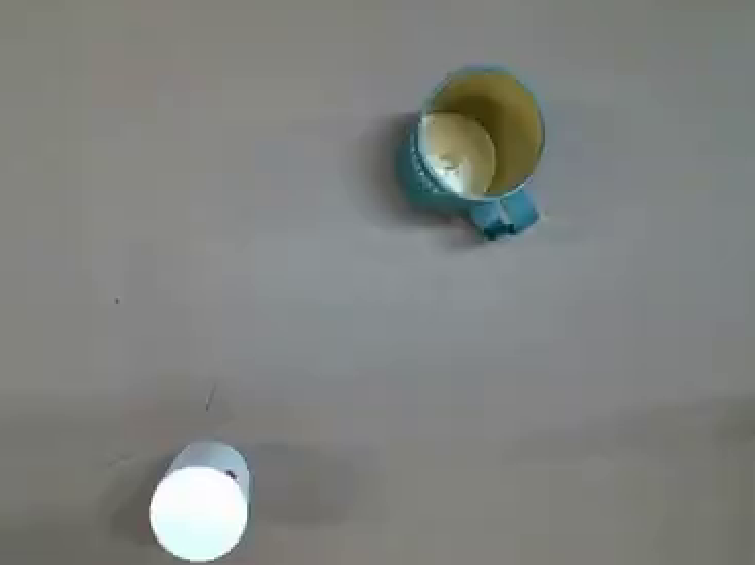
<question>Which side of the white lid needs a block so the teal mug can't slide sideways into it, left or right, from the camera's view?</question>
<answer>Right.</answer>
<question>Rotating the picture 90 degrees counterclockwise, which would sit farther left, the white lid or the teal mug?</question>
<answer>The teal mug.</answer>
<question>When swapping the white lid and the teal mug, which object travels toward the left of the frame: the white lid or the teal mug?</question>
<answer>The teal mug.</answer>
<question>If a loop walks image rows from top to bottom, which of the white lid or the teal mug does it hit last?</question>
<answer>The white lid.</answer>
